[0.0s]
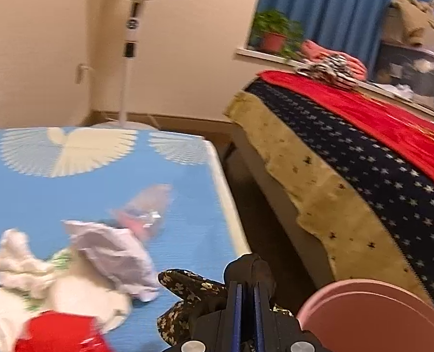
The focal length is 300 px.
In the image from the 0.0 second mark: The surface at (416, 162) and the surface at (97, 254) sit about 42.9 centimetres from each other.
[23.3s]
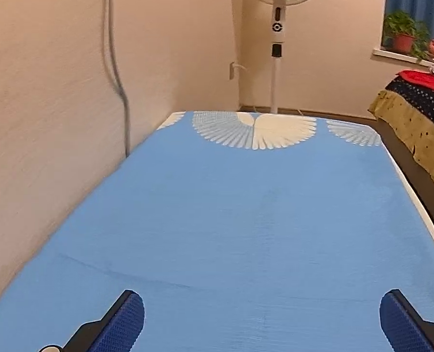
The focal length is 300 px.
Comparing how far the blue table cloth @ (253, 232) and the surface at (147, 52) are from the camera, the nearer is the blue table cloth @ (253, 232).
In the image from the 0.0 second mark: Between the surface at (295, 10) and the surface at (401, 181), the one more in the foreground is the surface at (401, 181).
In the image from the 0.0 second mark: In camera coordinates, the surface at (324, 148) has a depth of 58.7 centimetres.
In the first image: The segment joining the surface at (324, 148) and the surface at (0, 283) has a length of 58.3 centimetres.
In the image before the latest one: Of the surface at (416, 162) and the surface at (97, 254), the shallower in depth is the surface at (97, 254).
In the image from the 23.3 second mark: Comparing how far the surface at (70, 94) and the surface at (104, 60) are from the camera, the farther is the surface at (104, 60).
